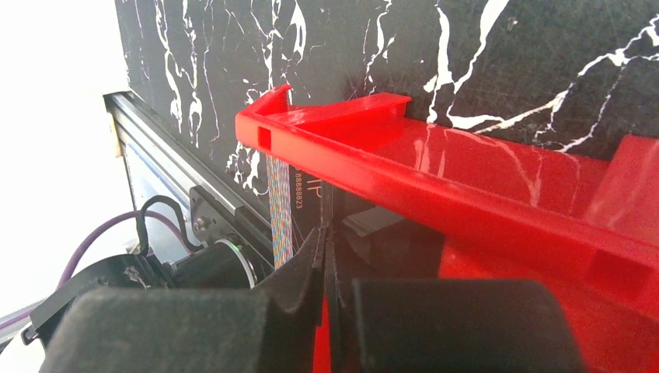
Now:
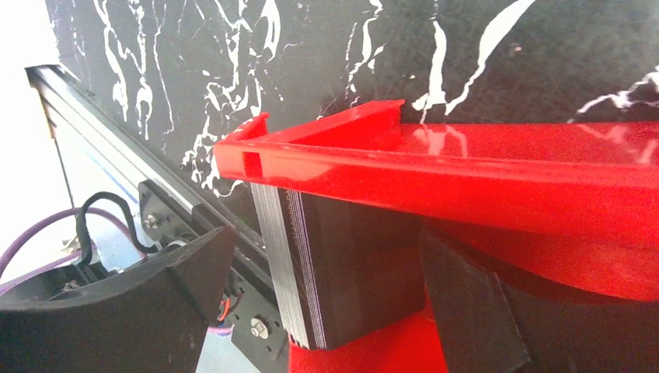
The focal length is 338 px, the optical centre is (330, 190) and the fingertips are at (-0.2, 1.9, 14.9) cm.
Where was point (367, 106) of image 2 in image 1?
[378, 98]
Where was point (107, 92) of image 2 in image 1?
[166, 108]
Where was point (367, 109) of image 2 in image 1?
[377, 101]
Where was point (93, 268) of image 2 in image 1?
[149, 259]
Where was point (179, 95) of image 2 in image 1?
[224, 104]
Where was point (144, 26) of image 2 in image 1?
[196, 46]
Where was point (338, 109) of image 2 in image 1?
[356, 98]
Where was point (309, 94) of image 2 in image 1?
[333, 89]
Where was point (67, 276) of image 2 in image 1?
[128, 263]
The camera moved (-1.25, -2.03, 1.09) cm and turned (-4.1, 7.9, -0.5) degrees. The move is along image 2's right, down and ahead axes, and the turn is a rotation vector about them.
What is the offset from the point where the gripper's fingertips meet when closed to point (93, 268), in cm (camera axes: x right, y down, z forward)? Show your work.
Match in image 1: (149, 259)
Lens distortion: small
With the camera's turn undone = (149, 259) rotated by (4.1, -7.9, 0.5) degrees = (86, 237)
Shift in y = 237 - 268 = -31 px
Pixels from centre = 237 - 190 = 47 px
Depth = (focal length * move down - pixels from centre * move ahead) / shift = (338 * (-2.03) - 47 * 1.09) / (-31) = (-686.14 - 51.23) / (-31) = -737.37 / (-31) = 23.8 cm
Right of the camera: about -16.9 cm
Down from the camera: about 5.6 cm
Offset = (right, down, depth) - fingertips = (-16.9, 5.6, 23.8) - (-0.2, 1.9, 14.9) = (-16.7, 3.7, 8.9) cm
Between the fingers? no
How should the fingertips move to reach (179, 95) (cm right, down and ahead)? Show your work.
Match in image 1: (224, 104)
Lens distortion: small
With the camera's turn undone = (224, 104) rotated by (4.1, -7.9, 0.5) degrees = (168, 71)
Shift in y = 71 - 95 = -24 px
Pixels from centre = 71 - 190 = -119 px
Depth = (focal length * move down - pixels from centre * move ahead) / shift = (338 * (-2.03) - (-119) * 1.09) / (-24) = (-686.14 - (-129.71)) / (-24) = -556.43 / (-24) = 23.2 cm
Right of the camera = (x - centre x) * depth / focal length = (179 - 330) * 23.2 / 338 = -10.4 cm
Down from the camera = (y - centre y) * depth / focal length = (95 - 190) * 23.2 / 338 = -6.5 cm
Offset = (right, down, depth) - fingertips = (-10.4, -6.5, 23.2) - (-0.2, 1.9, 14.9) = (-10.2, -8.4, 8.3) cm
Between the fingers? no
